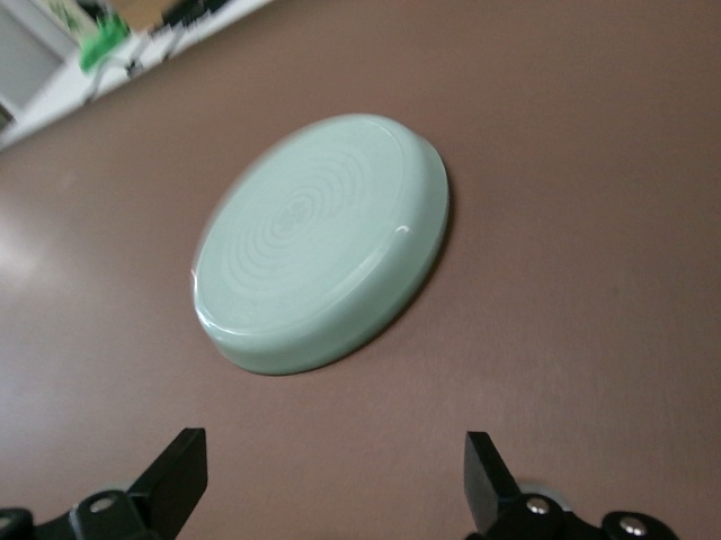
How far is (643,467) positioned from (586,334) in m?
0.049

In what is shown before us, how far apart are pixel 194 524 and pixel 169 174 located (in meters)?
0.360

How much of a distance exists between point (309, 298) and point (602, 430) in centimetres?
13.7

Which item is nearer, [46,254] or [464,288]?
[464,288]

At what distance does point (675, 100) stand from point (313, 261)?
0.634ft

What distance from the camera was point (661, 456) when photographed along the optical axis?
139 millimetres

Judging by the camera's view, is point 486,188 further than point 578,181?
Yes

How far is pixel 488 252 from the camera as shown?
0.211 meters

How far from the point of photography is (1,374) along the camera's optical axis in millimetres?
399

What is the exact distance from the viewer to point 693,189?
180mm

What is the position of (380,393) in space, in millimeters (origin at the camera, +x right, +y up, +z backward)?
(7, -54, -199)

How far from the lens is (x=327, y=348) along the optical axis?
218mm

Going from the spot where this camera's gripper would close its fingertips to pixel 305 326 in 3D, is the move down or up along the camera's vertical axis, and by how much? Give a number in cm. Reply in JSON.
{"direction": "up", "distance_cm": 3.7}

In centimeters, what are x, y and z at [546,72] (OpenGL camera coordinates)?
(11.0, 12.2, -26.0)

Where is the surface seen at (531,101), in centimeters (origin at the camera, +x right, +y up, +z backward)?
(9.7, 10.1, -25.3)

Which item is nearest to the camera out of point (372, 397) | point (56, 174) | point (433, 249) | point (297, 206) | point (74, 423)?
point (372, 397)

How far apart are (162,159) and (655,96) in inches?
18.43

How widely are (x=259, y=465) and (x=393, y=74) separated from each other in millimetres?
294

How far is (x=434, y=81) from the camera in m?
0.312

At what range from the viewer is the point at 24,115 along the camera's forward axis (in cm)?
112.7

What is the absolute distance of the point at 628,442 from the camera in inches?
5.71

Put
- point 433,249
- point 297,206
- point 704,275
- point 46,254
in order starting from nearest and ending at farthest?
point 704,275 → point 433,249 → point 297,206 → point 46,254

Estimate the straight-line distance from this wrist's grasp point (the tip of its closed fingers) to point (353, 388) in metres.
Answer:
0.044

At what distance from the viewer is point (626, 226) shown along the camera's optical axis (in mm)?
185

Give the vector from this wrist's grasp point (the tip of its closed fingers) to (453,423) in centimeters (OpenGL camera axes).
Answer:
(4.7, 0.2, -1.2)

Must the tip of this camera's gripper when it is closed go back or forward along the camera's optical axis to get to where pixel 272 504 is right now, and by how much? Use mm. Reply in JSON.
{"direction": "forward", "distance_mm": 32}

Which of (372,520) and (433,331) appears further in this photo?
(433,331)
